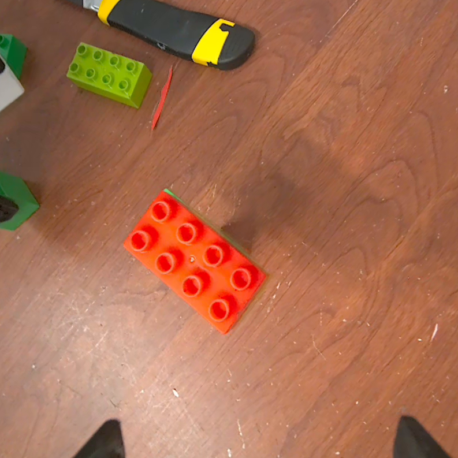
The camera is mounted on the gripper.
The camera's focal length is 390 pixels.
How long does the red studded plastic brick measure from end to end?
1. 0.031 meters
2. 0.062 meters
2
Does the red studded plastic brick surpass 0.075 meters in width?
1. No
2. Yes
1
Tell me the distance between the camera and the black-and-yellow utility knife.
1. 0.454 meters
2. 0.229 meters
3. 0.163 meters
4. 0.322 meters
4
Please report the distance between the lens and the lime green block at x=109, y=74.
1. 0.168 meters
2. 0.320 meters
2
